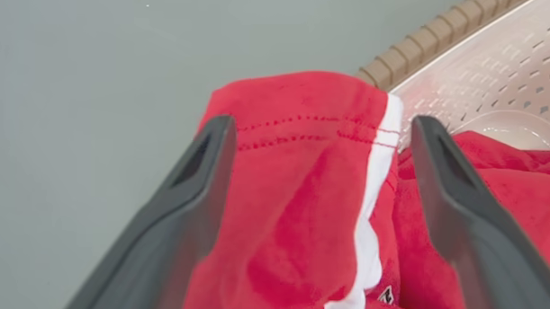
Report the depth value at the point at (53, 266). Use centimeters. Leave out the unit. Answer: 24.6
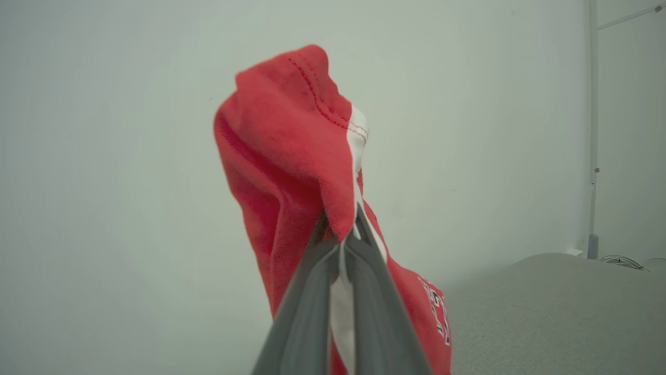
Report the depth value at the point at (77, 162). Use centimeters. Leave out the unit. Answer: 44.7
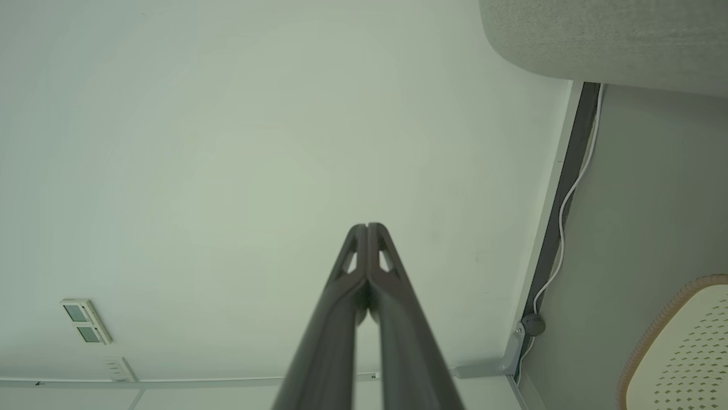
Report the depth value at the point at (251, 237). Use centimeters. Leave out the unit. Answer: 73.9
